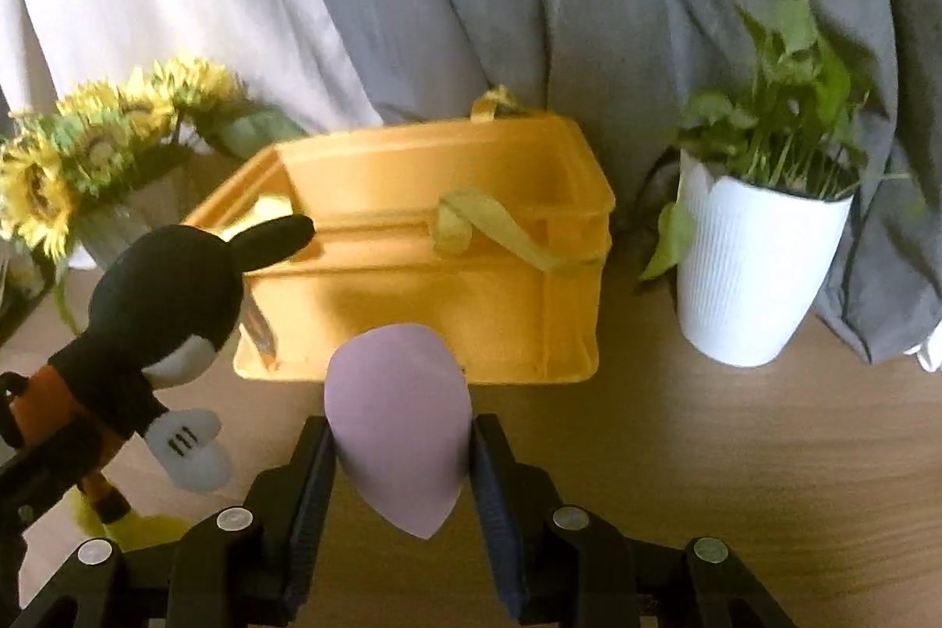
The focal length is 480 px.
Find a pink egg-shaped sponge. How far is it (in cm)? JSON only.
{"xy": [398, 413], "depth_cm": 10.4}
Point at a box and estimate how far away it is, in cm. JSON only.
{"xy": [472, 262], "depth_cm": 28.0}
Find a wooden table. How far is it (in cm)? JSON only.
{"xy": [784, 466], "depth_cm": 23.2}
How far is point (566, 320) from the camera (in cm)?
30.6
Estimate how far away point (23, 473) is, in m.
0.095
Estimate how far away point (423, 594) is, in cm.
22.9
